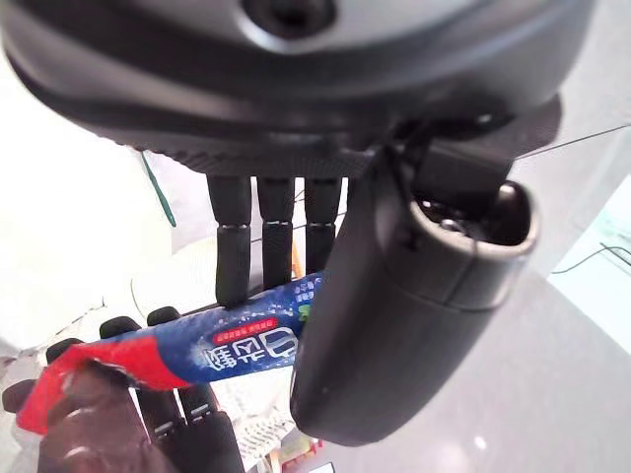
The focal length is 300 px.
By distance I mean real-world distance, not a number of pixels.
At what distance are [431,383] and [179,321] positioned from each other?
10.4 centimetres

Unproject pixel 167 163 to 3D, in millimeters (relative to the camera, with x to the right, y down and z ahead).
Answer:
(-330, -185, 669)

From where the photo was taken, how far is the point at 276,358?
0.117 meters

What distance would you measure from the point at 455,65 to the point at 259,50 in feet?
0.089

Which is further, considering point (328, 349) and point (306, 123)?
point (328, 349)

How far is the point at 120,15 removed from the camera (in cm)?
4.1

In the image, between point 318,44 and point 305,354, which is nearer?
point 318,44

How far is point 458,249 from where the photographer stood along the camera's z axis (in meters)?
0.048

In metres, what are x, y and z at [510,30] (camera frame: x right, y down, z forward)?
(0.025, -0.027, 0.038)

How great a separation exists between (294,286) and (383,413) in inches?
2.16

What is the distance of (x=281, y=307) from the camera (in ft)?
0.371

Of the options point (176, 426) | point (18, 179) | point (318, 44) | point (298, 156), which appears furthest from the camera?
point (18, 179)

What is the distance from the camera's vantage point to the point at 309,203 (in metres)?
0.136

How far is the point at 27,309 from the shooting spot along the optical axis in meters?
0.193

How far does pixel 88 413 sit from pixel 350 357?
10.8cm

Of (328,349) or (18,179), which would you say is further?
(18,179)

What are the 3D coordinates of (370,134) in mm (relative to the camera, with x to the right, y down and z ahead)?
(10, -19, 52)

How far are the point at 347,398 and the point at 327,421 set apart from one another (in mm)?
13

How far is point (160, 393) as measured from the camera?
16.8 centimetres

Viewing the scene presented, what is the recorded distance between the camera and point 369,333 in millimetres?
63

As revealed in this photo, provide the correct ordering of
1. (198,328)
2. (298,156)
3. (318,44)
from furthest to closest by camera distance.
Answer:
(198,328) → (298,156) → (318,44)

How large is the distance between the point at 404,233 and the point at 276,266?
93 mm

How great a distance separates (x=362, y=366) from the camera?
6.6 cm
